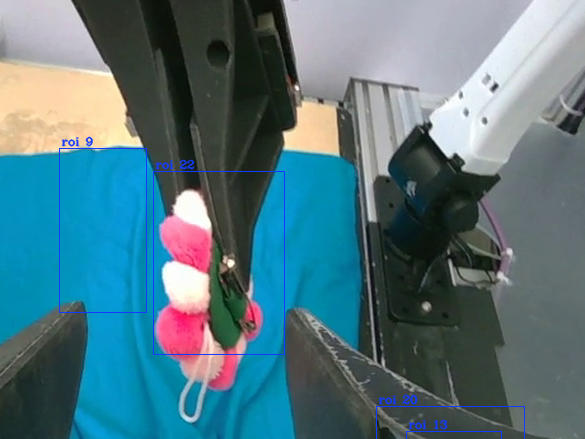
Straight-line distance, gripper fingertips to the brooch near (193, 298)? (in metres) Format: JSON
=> {"value_m": 0.023}
